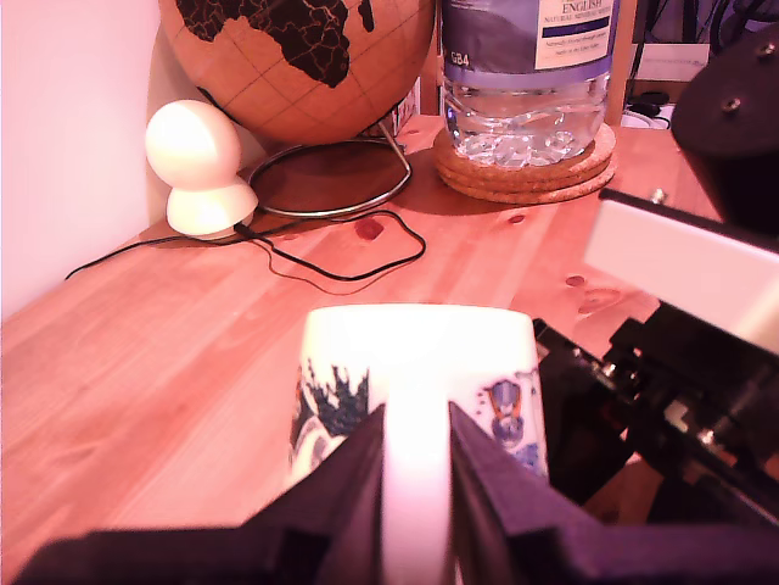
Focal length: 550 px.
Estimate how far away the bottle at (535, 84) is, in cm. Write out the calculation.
Actual span ≈ 14.6 cm
Edges: (444, 84), (607, 84)
Apparent span = 607 - 444 = 163 px
Depth = focal length × actual span / apparent span = 550 × 14.6 / 163 = 49.3 cm
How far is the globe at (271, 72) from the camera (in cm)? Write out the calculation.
Actual span ≈ 20.4 cm
Edges: (186, 72), (418, 72)
Apparent span = 418 - 186 = 232 px
Depth = focal length × actual span / apparent span = 550 × 20.4 / 232 = 48.4 cm
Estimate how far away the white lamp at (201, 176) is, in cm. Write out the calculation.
Actual span ≈ 12.1 cm
Edges: (179, 101), (219, 237)
Apparent span = √((219 - 179)² + (237 - 101)²) = 142 px
Depth = focal length × actual span / apparent span = 550 × 12.1 / 142 = 46.9 cm
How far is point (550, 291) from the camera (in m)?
0.419
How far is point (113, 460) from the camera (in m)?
0.325
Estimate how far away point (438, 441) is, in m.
0.121
